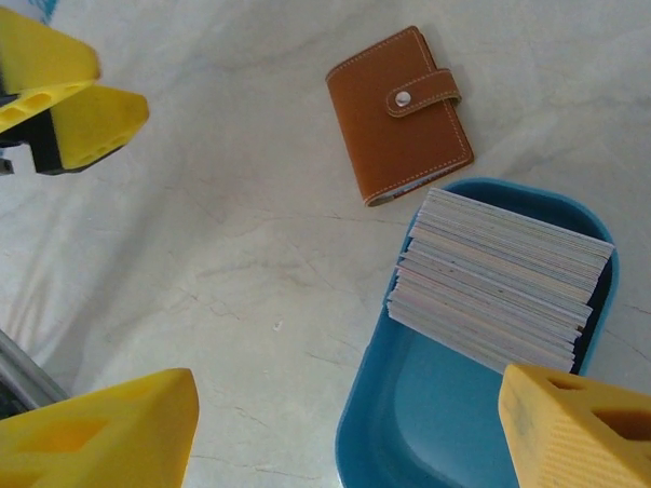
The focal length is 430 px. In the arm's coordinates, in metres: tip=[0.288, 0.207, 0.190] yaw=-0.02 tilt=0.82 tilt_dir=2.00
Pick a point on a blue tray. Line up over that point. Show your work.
Blue tray: pixel (421, 425)
Spot straight below the gripper: (473, 358)
Offset right in the picture ~ -0.034 m
Offset up in the picture ~ -0.039 m
Picture right, in the arm's axes = (cos(yaw), sin(yaw)) = (cos(-0.02), sin(-0.02)) = (1.000, -0.020)
Picture up, in the arm's axes = (-sin(yaw), cos(yaw)) = (0.020, 1.000)
Move = offset right * picture right + offset up * picture up = -0.034 * (1.000, -0.020) + (-0.039) * (0.020, 1.000) = (-0.035, -0.038) m
New position = tip + move = (0.288, 0.207) + (-0.035, -0.038) = (0.253, 0.169) m
Length of the move = sqrt((-0.035)**2 + (-0.038)**2) = 0.052 m
Lined up to begin with (within 0.02 m)? 0.052 >= 0.02, so no
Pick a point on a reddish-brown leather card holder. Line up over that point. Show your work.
Reddish-brown leather card holder: pixel (394, 102)
Spot straight below the gripper: (473, 358)
Offset right in the picture ~ -0.032 m
Offset up in the picture ~ 0.159 m
Picture right, in the arm's axes = (cos(yaw), sin(yaw)) = (cos(-0.02), sin(-0.02)) = (1.000, -0.020)
Picture up, in the arm's axes = (-sin(yaw), cos(yaw)) = (0.020, 1.000)
Move = offset right * picture right + offset up * picture up = -0.032 * (1.000, -0.020) + 0.159 * (0.020, 1.000) = (-0.029, 0.160) m
New position = tip + move = (0.288, 0.207) + (-0.029, 0.160) = (0.259, 0.367) m
Length of the move = sqrt((-0.029)**2 + 0.160**2) = 0.163 m
Lined up to begin with (within 0.02 m)? 0.163 >= 0.02, so no
